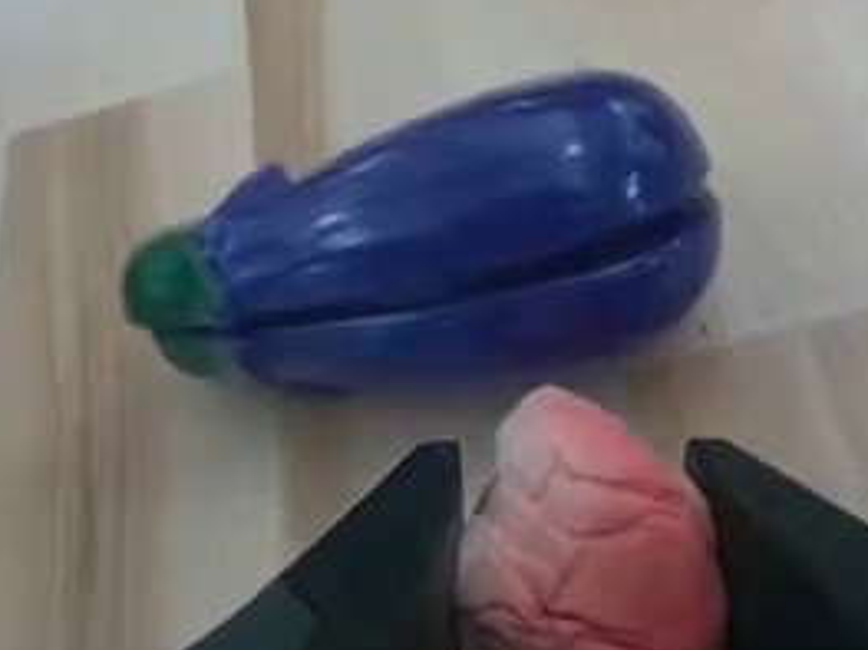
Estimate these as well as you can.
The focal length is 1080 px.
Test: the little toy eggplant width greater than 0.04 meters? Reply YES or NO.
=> NO
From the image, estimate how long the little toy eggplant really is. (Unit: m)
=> roughly 0.069 meters
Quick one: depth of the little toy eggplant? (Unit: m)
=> roughly 0.117 meters
